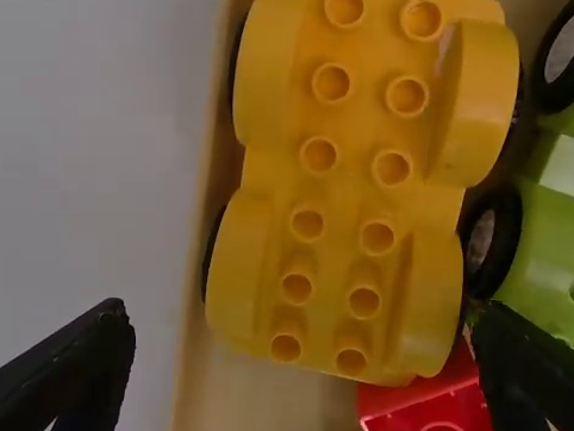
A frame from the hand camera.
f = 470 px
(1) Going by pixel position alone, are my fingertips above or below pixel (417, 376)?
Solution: above
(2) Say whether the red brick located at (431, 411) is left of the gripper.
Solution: no
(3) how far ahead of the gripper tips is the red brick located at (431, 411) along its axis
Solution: approximately 0.005 metres
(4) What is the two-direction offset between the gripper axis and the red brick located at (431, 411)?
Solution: right by 0.033 metres, down by 0.034 metres
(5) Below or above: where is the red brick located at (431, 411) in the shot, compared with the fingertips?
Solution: below
